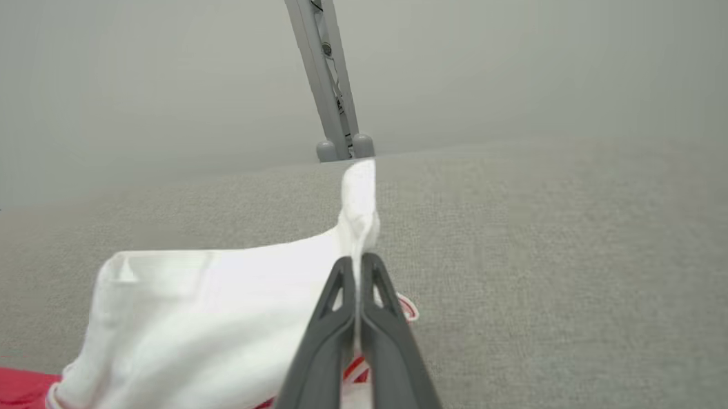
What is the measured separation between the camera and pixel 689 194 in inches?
10.83

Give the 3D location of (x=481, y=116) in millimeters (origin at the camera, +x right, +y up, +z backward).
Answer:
(207, 154, -621)

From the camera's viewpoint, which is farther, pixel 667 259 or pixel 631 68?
pixel 631 68

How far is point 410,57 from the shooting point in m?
0.573

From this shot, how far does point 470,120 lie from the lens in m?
0.627

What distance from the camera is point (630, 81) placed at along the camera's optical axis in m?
0.550

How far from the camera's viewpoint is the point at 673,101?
55.8 cm

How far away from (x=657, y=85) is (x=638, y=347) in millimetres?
544

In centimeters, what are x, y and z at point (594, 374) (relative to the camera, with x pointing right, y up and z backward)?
(12.6, -9.3, -17.8)

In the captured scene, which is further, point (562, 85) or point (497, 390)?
point (562, 85)

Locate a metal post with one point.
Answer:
(327, 64)

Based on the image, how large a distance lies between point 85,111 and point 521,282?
84.5 cm

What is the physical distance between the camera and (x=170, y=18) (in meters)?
0.558

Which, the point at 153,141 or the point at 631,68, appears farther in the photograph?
the point at 153,141

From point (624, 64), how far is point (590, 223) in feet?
1.379

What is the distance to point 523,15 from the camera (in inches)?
20.32

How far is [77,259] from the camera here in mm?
338

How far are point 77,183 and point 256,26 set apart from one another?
624 millimetres
